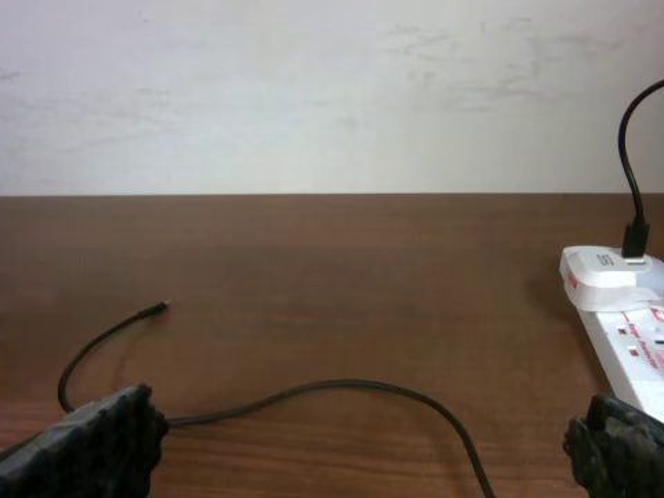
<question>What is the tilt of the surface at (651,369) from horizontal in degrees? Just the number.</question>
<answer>2</answer>
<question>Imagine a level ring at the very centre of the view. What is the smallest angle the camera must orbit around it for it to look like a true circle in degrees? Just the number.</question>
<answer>61</answer>
